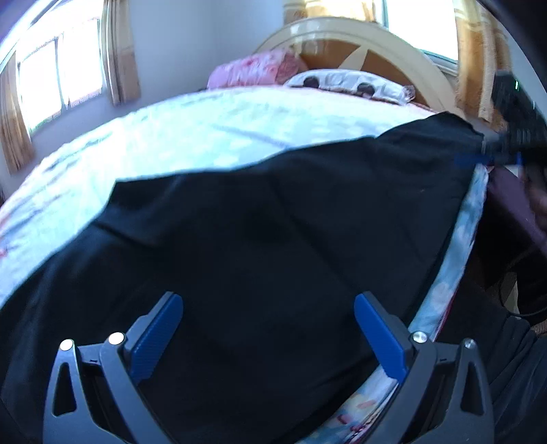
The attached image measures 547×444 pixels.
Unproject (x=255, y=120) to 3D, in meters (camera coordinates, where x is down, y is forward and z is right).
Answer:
(-0.225, 0.372, -0.023)

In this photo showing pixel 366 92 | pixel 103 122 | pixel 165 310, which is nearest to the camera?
pixel 165 310

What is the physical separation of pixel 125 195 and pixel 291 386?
18.8 cm

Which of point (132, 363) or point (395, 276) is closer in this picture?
point (132, 363)

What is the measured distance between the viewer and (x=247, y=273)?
0.417ft

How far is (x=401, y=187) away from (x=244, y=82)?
1.223 metres

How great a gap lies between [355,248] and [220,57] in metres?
2.588

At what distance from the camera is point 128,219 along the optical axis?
134 mm

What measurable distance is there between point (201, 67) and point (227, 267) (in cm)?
252.7

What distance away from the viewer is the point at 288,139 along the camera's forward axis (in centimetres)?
27.9

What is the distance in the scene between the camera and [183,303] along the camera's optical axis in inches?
4.36

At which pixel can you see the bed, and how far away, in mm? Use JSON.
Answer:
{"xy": [205, 137], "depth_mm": 316}

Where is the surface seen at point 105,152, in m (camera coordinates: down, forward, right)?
(-0.193, 0.358, -0.383)

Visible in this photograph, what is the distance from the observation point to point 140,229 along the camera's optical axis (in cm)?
12.9

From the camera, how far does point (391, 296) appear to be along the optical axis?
118mm

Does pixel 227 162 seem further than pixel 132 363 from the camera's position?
Yes

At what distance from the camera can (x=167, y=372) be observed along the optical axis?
0.086m

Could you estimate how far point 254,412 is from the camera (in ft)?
0.255
